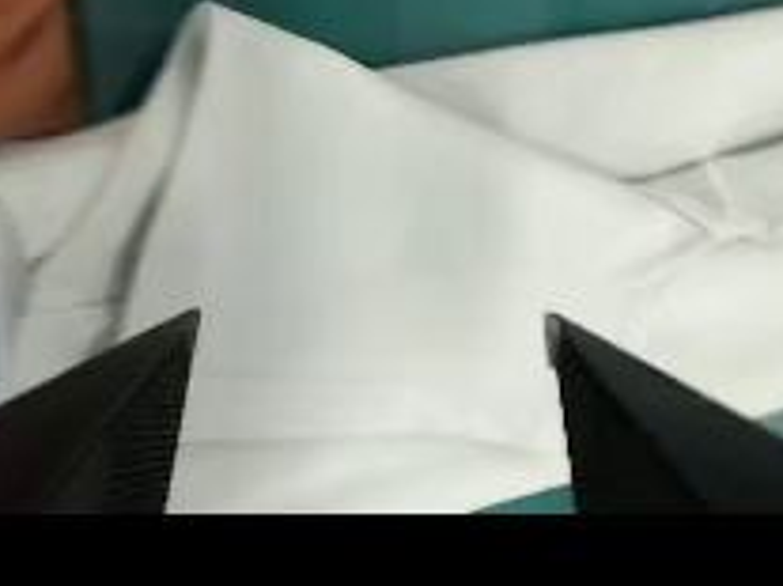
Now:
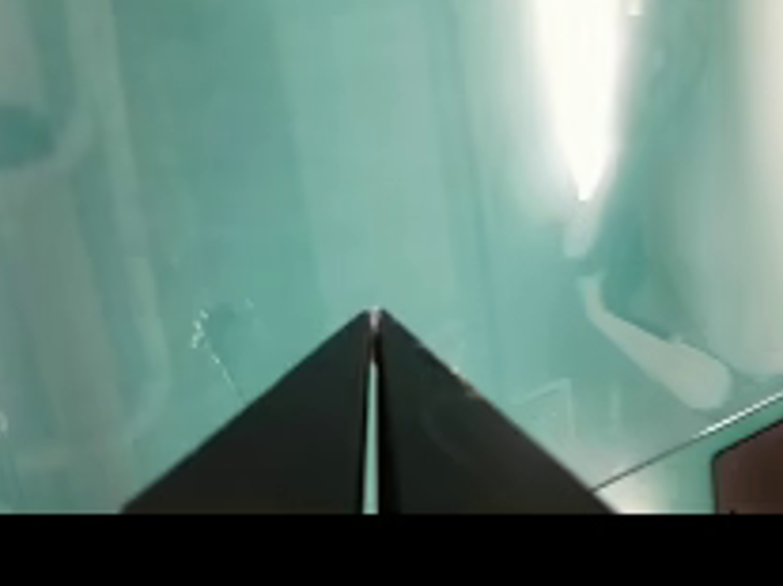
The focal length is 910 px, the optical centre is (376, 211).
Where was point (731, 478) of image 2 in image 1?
out of view
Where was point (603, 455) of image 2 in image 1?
out of view
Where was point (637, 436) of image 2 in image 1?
out of view
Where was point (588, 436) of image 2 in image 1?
out of view
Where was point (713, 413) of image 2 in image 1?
out of view
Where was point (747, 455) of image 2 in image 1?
out of view
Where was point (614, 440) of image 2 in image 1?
out of view
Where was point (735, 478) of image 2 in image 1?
out of view
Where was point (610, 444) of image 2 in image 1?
out of view
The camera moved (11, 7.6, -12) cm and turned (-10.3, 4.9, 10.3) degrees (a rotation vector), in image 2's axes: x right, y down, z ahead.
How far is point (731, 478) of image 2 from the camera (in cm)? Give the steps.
Match in image 1: out of view, so can't triangulate
Depth ≈ 67.6 cm
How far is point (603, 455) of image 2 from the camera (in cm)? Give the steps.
Match in image 1: out of view, so can't triangulate
Depth ≈ 58.7 cm
